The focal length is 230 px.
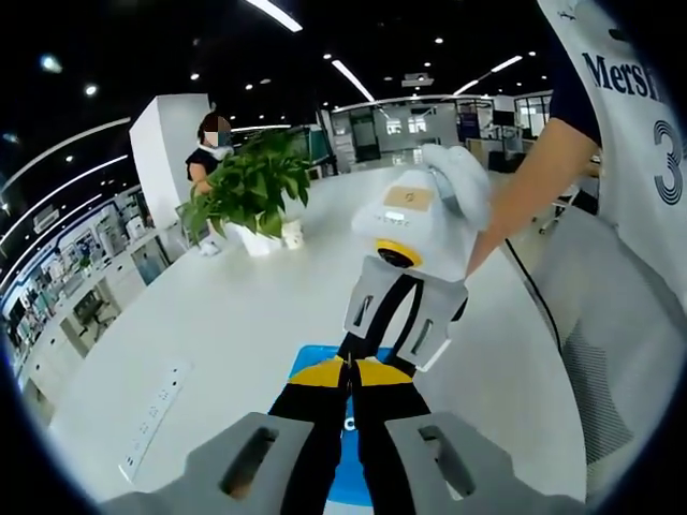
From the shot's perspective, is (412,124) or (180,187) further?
(412,124)

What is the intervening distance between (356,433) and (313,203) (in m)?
1.008

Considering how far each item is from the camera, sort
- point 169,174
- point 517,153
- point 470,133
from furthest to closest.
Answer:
point 470,133
point 517,153
point 169,174

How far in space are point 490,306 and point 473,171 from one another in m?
0.283

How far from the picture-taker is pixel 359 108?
4924mm

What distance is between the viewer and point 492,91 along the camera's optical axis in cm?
362.7

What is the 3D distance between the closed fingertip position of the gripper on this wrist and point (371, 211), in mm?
85

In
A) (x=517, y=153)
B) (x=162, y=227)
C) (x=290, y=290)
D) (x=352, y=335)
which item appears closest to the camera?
(x=352, y=335)

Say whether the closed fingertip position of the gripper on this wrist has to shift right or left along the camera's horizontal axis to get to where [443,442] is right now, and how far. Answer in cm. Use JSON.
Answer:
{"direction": "right", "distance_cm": 2.3}

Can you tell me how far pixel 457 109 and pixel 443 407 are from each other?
6.428m

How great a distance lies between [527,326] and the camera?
24.5cm

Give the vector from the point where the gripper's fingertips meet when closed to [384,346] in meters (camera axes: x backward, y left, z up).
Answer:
(-0.180, -0.047, -0.060)

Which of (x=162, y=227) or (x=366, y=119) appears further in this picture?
(x=366, y=119)

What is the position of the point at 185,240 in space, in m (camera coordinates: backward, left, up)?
(-2.494, 2.204, 0.259)

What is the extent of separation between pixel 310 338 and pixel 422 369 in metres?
0.225

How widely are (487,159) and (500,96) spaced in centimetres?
209.0

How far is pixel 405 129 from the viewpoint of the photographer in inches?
197.93

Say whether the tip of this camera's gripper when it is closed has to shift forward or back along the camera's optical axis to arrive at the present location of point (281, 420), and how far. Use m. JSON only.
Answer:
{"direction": "back", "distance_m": 0.061}

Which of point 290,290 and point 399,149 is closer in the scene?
point 290,290

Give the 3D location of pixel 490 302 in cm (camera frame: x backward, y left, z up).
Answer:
(-31.0, -22.8, -6.8)

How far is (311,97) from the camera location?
57.86 inches

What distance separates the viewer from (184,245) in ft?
8.333

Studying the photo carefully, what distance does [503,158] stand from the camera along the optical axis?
12.065 ft

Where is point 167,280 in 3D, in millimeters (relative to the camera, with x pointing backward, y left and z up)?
(-661, 684, -78)

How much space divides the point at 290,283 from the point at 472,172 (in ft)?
1.432

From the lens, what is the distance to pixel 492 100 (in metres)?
3.834

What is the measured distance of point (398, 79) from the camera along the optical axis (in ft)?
13.084
